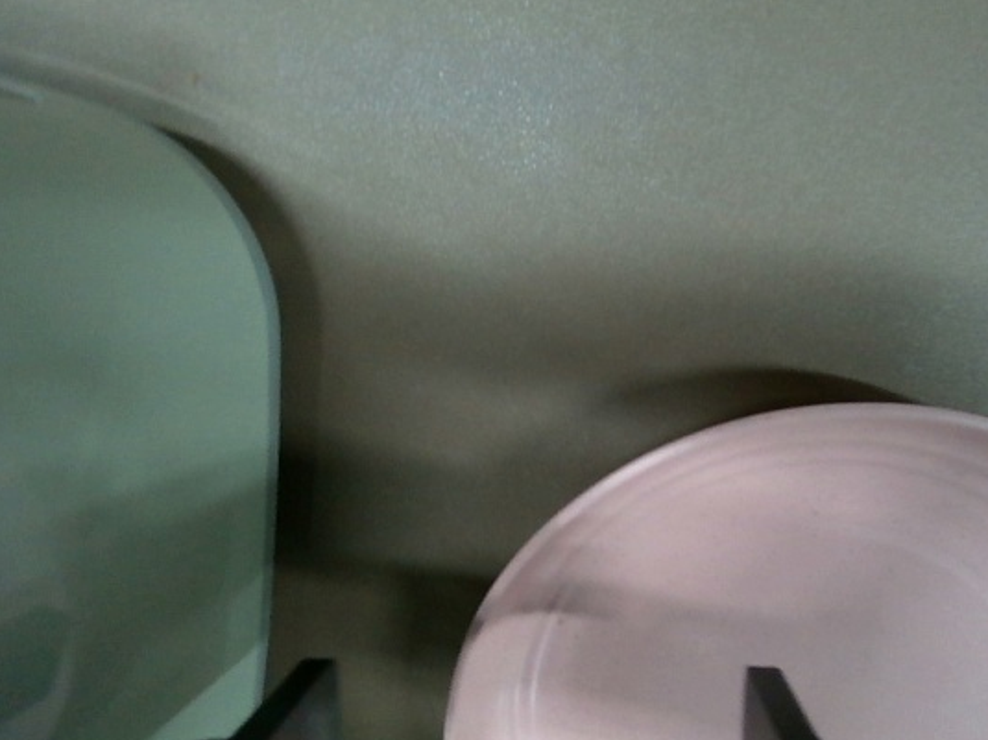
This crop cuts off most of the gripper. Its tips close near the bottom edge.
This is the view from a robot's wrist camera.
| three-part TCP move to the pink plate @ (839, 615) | 7.8 centimeters right, 1.2 centimeters up, 2.7 centimeters forward |
